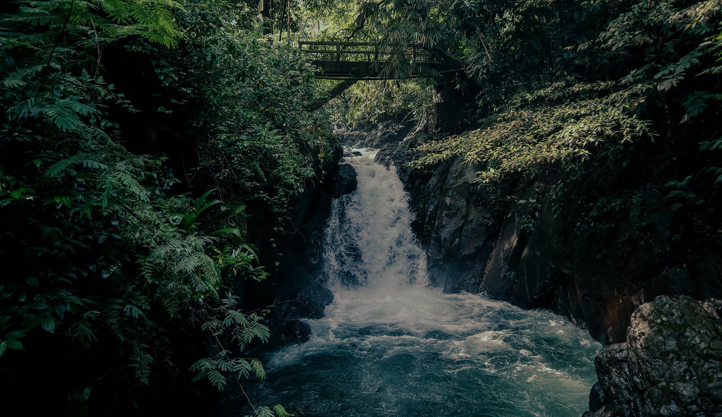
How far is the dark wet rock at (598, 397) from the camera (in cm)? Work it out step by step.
Endpoints: (596, 382), (596, 410)
Actual size ≈ 37.1 cm
Apparent size = 410 - 382 = 28 px
Focal length ≈ 360 px
Distance from the camera = focal length * actual size / apparent size = 360 * 37.1 / 28 = 477.0 cm
